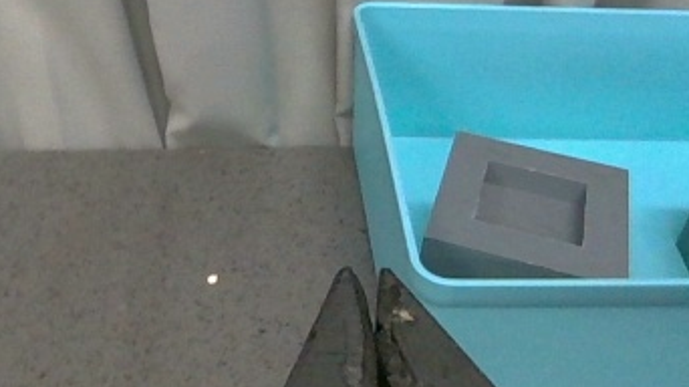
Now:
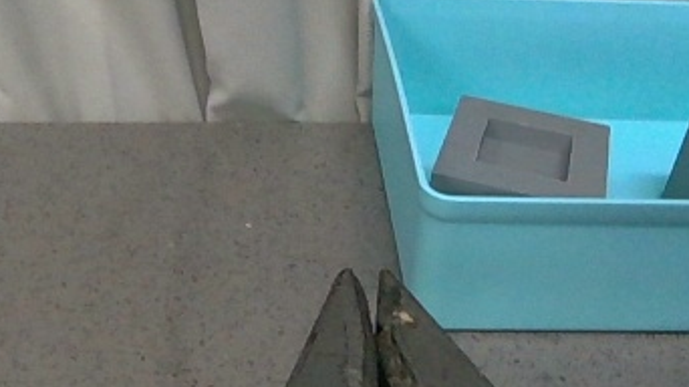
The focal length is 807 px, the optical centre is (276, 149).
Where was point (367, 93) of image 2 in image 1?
[348, 114]
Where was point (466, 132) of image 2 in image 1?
[463, 181]
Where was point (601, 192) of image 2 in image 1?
[623, 265]
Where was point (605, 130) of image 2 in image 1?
[623, 173]
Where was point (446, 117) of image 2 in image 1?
[436, 146]
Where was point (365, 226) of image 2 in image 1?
hidden
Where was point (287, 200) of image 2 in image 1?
[256, 246]
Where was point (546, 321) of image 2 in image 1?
out of view
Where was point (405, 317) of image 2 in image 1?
on the gripper
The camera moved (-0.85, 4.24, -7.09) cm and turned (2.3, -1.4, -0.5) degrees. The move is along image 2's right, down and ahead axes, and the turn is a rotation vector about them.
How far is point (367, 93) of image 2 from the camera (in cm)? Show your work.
Match in image 1: (348, 114)
Lens distortion: small
Without the rotation = (348, 114) rotated by (-2.3, 1.4, 0.5) degrees = (368, 147)
Shift in y = 147 - 93 = 54 px
Pixels from centre = 147 - 149 = -2 px
Depth = (focal length * move down - pixels from centre * move ahead) / shift = (807 * 4.24 - (-2) * (-7.09)) / 54 = (3421.68 - 14.18) / 54 = 3407.5 / 54 = 63.1 cm
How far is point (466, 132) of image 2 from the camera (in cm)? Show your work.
Match in image 1: (463, 181)
Lens distortion: small
Without the rotation = (463, 181) rotated by (-2.3, 1.4, 0.5) degrees = (484, 216)
Shift in y = 216 - 132 = 84 px
Pixels from centre = 216 - 149 = 67 px
Depth = (focal length * move down - pixels from centre * move ahead) / shift = (807 * 4.24 - 67 * (-7.09)) / 84 = (3421.68 - (-475.03)) / 84 = 3896.71 / 84 = 46.4 cm
